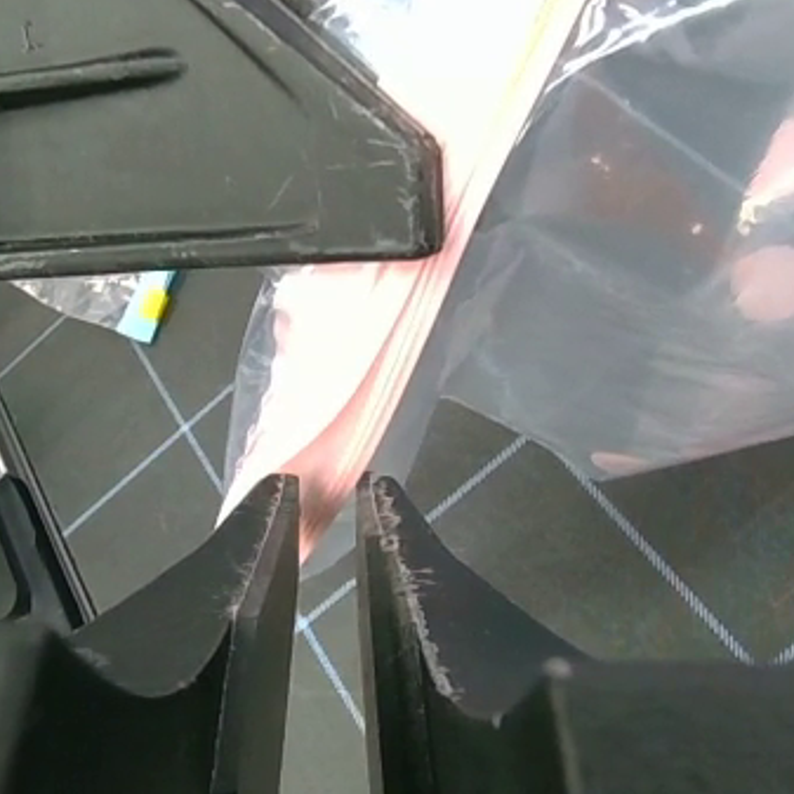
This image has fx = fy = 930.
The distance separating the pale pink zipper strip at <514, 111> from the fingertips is 7.4 cm.
